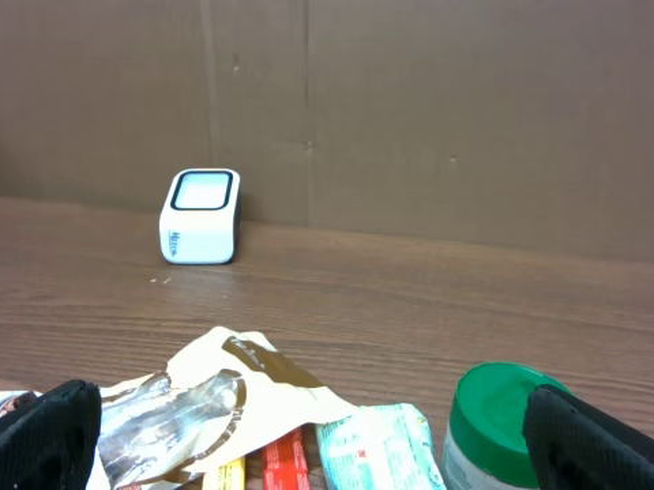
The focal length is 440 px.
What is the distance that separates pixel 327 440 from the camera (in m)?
0.28

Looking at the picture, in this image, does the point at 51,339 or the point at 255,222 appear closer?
the point at 51,339

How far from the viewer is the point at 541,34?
498 mm

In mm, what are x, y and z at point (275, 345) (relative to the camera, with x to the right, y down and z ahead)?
(-48, 93, 409)

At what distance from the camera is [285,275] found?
52.9 centimetres

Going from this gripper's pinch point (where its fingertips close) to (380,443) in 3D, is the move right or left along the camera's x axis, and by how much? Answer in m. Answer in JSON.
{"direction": "right", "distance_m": 0.036}

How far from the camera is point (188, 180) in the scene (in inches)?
23.01

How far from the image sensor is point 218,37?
23.12 inches

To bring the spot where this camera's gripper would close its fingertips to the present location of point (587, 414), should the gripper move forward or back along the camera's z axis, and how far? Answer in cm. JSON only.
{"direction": "back", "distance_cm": 1.8}

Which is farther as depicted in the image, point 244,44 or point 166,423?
point 244,44

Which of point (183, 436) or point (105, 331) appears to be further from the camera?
point (105, 331)

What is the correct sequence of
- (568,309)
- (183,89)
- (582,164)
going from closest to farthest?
(568,309)
(582,164)
(183,89)

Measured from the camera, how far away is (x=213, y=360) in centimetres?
33.2

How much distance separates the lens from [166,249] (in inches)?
21.33

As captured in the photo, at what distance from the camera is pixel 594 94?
51.0cm

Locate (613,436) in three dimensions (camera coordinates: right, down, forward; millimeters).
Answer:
(45, 30, 70)

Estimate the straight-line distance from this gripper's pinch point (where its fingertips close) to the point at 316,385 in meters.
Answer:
0.25

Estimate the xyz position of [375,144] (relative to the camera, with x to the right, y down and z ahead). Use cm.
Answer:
(6.4, -13.4, 59.5)

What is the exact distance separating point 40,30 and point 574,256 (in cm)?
83.3

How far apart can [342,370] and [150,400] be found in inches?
6.13

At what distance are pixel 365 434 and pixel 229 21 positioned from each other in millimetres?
531

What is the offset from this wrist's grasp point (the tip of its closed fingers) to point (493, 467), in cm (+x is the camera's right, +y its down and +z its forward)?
(8.6, 7.6, 12.6)

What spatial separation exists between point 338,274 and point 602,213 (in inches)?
13.46

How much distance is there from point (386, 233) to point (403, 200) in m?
0.06

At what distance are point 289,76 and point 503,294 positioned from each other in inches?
15.10

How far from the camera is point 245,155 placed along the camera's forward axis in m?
0.65

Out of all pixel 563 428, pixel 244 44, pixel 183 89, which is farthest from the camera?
pixel 183 89
